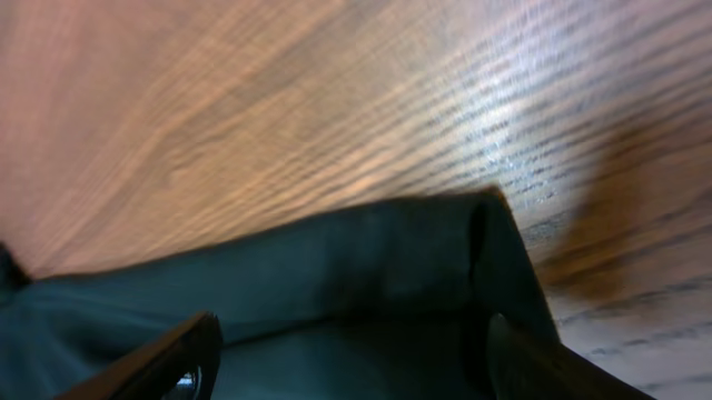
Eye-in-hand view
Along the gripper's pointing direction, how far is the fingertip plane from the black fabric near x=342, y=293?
4 centimetres ahead.
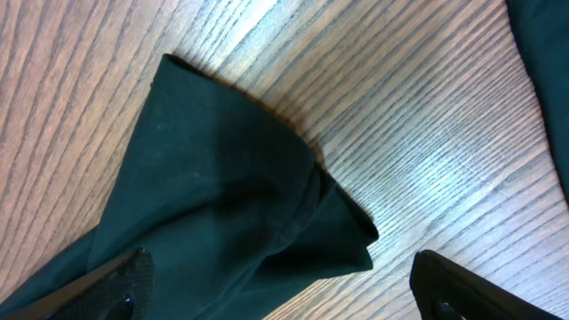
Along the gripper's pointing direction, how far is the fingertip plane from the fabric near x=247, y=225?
8 centimetres ahead.
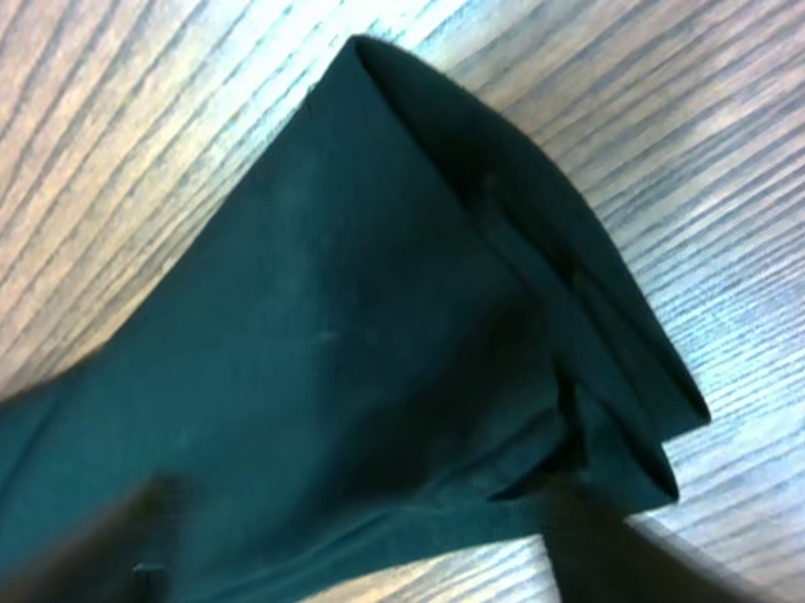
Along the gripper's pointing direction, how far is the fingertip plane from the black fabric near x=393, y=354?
9 centimetres ahead.
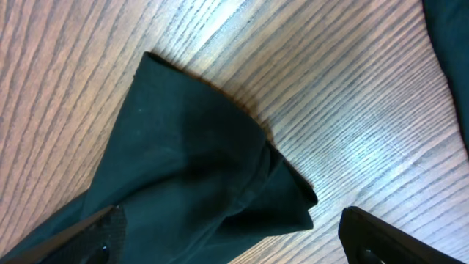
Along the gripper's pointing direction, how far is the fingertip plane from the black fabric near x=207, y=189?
8 centimetres ahead.
